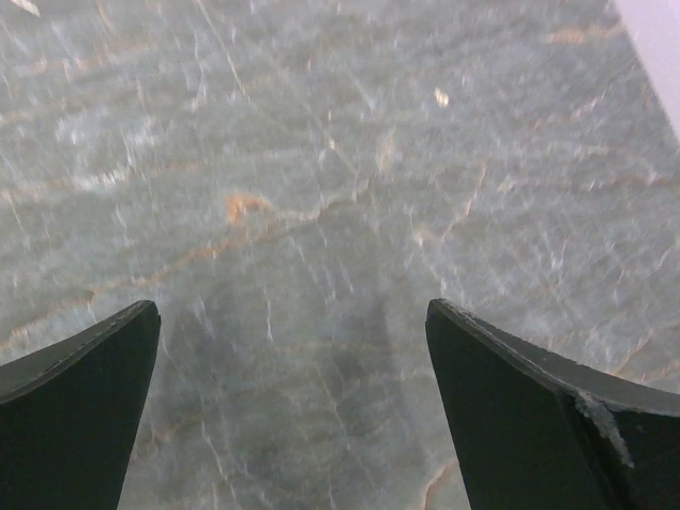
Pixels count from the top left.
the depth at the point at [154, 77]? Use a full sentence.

Measured from the camera, the point at [154, 77] is 20 cm away.

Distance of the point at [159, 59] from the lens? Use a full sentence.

The distance from the camera to the point at [159, 59] is 21 cm.

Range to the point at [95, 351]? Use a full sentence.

Judging by eye, the point at [95, 351] is 10 cm from the camera.

